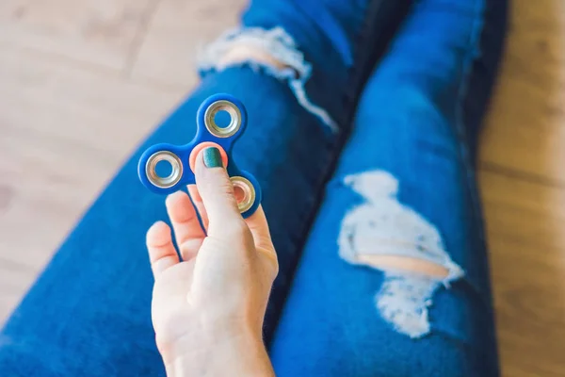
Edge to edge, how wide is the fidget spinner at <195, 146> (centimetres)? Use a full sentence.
The breadth of the fidget spinner at <195, 146> is about 6.8 cm.

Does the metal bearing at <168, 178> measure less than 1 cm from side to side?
no

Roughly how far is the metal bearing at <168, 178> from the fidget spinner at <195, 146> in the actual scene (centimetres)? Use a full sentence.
The actual distance between the metal bearing at <168, 178> and the fidget spinner at <195, 146> is close to 2.4 cm.

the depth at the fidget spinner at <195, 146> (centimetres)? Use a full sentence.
From where the picture was taken, the fidget spinner at <195, 146> is about 49.1 cm away.

